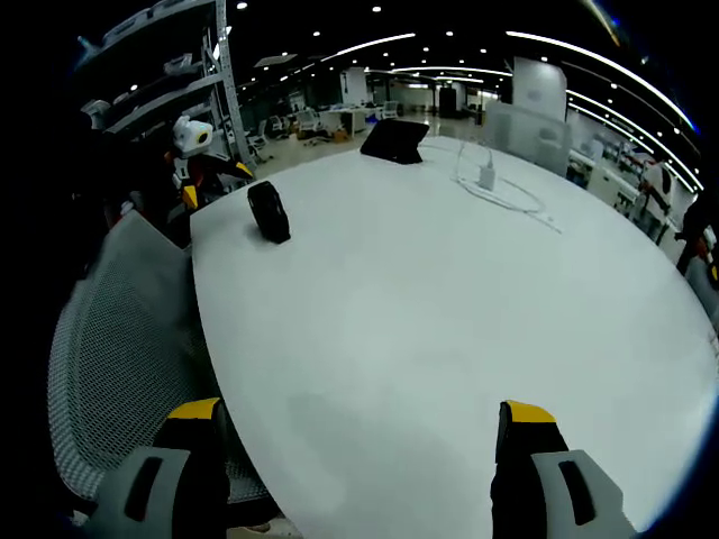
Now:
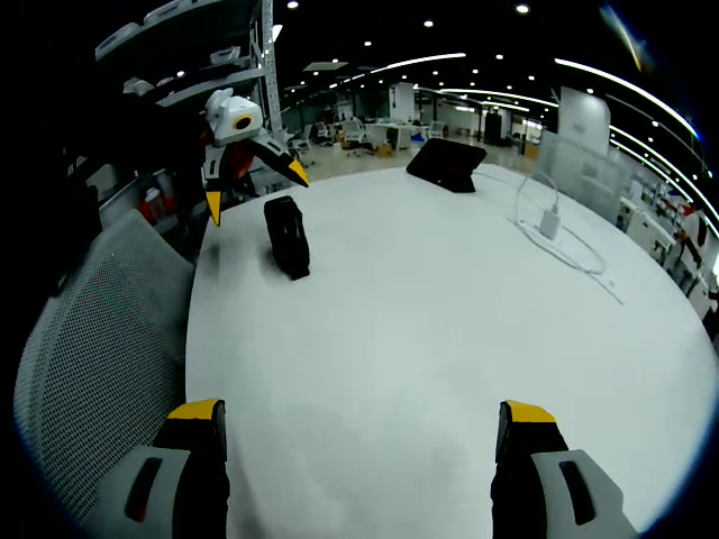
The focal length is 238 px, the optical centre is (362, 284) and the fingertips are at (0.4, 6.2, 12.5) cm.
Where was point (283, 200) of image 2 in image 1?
[263, 184]
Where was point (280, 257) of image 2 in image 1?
[265, 230]
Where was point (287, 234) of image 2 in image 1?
[270, 209]
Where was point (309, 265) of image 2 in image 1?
[290, 239]
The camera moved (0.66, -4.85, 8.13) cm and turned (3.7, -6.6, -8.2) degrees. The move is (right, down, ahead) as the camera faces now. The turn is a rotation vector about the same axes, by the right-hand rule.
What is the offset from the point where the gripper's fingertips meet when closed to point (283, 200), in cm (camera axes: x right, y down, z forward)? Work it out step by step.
In image 1: (263, 184)
Lens distortion: too large to triangulate
Depth ~ 29.0 cm
Right of the camera ~ -10.5 cm
Down from the camera ~ -11.2 cm
Offset = (right, down, depth) - fingertips = (-10.5, -11.2, 29.0) - (0.4, 6.2, 12.5) = (-10.9, -17.4, 16.5) cm
Would closing now pinch that exact spot? no
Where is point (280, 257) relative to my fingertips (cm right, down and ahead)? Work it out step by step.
In image 1: (265, 230)
Lens distortion: too large to triangulate
Depth ~ 30.5 cm
Right of the camera ~ -11.1 cm
Down from the camera ~ -3.6 cm
Offset = (right, down, depth) - fingertips = (-11.1, -3.6, 30.5) - (0.4, 6.2, 12.5) = (-11.5, -9.8, 18.0) cm
Would closing now pinch that exact spot? no
